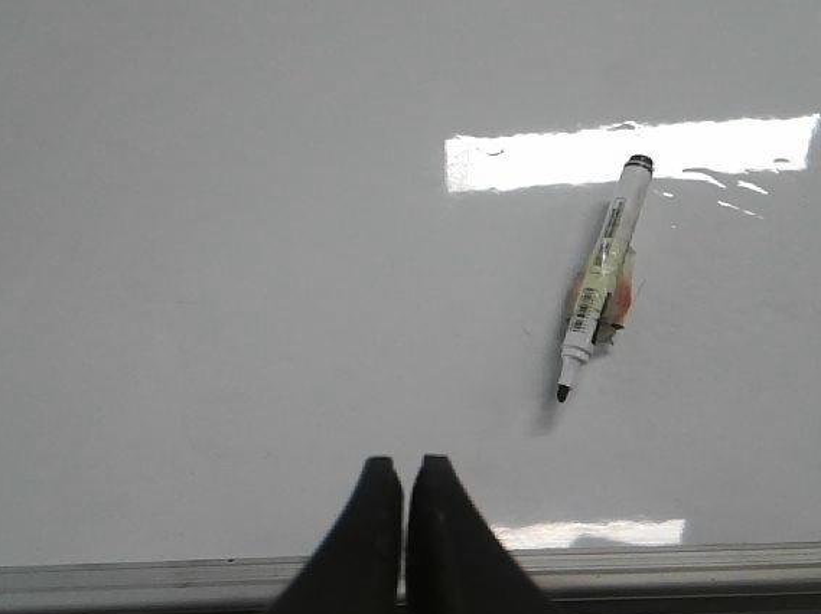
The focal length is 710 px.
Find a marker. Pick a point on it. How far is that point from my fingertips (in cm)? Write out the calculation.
Where the fingertips would meet: pixel (403, 507), depth ≈ 11.6 cm
Marker: pixel (602, 299), depth ≈ 34.6 cm
Forward = object depth - fingertip depth = 34.6 - 11.6 = 23.0 cm
Right of the fingertips ≈ 9.6 cm
Down from the fingertips ≈ -3.6 cm
Total distance = sqrt(forward^2 + right^2 + down^2) = sqrt(23.0^2 + 9.6^2 + (-3.6)^2) = 25.2 cm
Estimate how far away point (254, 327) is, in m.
0.357
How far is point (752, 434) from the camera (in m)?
0.346
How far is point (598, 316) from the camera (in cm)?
34.3
